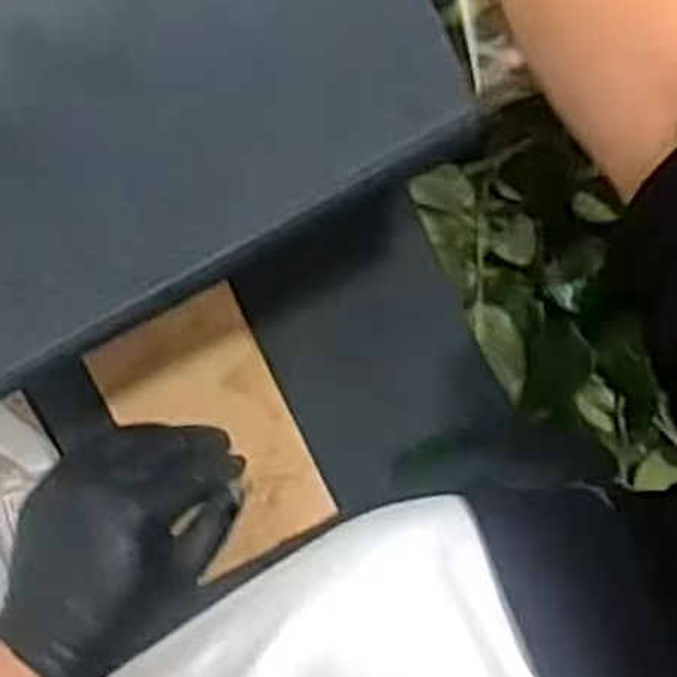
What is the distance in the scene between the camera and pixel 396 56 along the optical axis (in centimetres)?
36.4

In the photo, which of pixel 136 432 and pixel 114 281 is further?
pixel 136 432

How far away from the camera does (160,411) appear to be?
49.9 cm

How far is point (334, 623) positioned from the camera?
28.0cm

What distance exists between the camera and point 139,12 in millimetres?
358

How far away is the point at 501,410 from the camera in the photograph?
522 millimetres

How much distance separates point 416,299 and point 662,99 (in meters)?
0.204

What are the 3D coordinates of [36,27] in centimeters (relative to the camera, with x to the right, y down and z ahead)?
(-10.6, -10.8, 35.8)

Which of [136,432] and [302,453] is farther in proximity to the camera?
[302,453]

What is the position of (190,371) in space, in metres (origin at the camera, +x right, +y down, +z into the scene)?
(-0.074, 0.017, 0.502)

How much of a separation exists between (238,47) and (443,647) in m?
0.213

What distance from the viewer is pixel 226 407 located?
0.506m

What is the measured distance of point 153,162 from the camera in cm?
35.8

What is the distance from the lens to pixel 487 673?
0.814ft

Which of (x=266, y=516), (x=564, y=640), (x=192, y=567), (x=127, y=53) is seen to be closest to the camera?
(x=564, y=640)

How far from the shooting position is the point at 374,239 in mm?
533

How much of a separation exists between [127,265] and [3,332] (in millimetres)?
50

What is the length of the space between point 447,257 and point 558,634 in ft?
0.996

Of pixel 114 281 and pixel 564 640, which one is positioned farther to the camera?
pixel 114 281

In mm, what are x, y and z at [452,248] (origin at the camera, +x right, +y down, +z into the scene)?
(55, -44, 532)

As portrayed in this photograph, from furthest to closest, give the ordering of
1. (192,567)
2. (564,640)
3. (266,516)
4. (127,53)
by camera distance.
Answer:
(266,516) > (192,567) > (127,53) > (564,640)

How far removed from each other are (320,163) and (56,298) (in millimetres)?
104

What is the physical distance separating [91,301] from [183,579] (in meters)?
0.153
